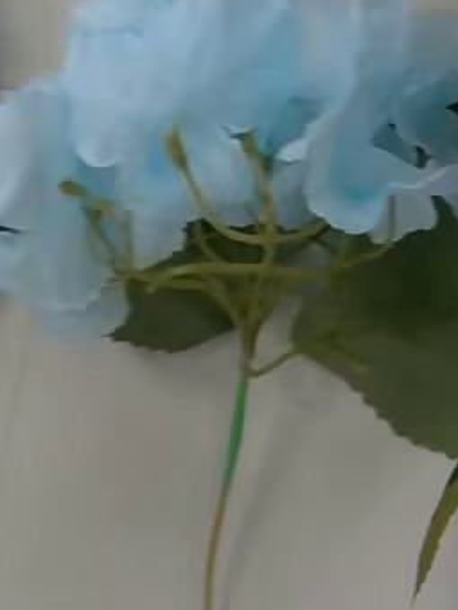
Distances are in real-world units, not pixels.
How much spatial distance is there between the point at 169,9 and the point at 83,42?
0.089ft

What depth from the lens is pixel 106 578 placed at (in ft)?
0.950

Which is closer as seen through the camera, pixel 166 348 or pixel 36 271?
pixel 36 271

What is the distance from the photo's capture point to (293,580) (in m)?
0.246

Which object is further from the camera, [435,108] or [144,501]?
[144,501]

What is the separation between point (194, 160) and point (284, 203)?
2.5 cm

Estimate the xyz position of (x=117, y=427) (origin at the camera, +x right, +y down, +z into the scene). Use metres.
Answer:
(-0.045, 0.050, 0.281)

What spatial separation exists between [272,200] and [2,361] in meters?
0.179

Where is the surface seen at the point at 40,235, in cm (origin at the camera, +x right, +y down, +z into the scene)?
(-5.2, -1.9, 19.5)

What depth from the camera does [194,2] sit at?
6.50 inches

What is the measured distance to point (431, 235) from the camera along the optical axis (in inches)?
8.35

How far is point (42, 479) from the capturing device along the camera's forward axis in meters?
0.305

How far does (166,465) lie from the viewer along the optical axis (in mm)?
270

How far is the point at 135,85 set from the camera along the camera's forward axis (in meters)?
0.173

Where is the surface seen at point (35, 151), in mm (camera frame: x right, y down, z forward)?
(-50, -40, 184)

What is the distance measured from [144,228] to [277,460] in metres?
0.101

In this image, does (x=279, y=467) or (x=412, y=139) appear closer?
(x=412, y=139)

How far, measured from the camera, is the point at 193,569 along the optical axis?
267mm

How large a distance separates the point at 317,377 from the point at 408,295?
1.68 inches

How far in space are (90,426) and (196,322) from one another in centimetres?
7.1

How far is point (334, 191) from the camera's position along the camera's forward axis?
6.34 inches

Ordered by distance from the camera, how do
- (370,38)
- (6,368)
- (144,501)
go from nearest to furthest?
(370,38), (144,501), (6,368)

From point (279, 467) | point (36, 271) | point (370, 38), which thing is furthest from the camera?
point (279, 467)
